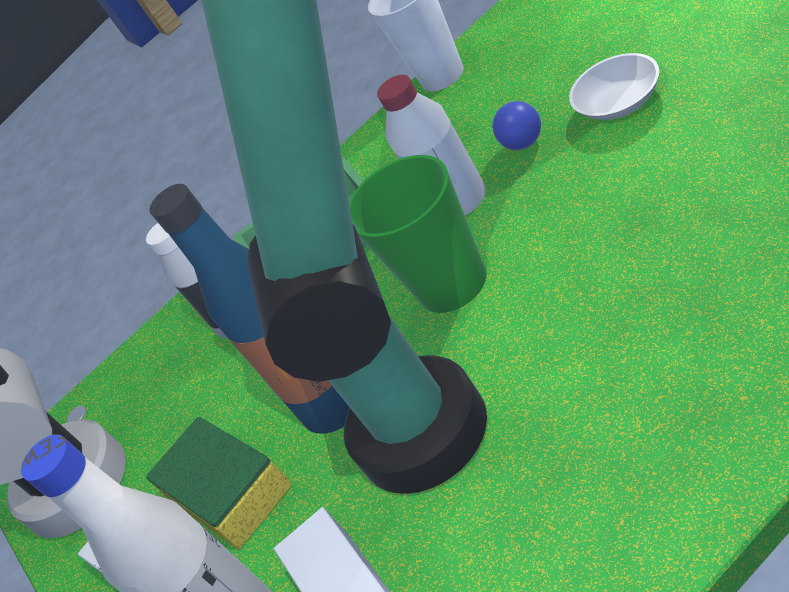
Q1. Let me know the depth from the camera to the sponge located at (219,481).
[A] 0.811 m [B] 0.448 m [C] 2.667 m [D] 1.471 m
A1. [A] 0.811 m

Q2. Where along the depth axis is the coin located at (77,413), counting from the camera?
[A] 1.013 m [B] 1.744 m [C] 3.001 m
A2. [A] 1.013 m

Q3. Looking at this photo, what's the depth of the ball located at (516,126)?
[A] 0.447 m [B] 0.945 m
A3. [B] 0.945 m

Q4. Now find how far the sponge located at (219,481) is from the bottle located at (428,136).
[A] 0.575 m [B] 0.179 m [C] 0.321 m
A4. [C] 0.321 m

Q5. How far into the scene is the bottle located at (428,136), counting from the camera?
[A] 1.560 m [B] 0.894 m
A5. [B] 0.894 m

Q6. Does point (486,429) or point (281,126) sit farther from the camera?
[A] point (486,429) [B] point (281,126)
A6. [A] point (486,429)

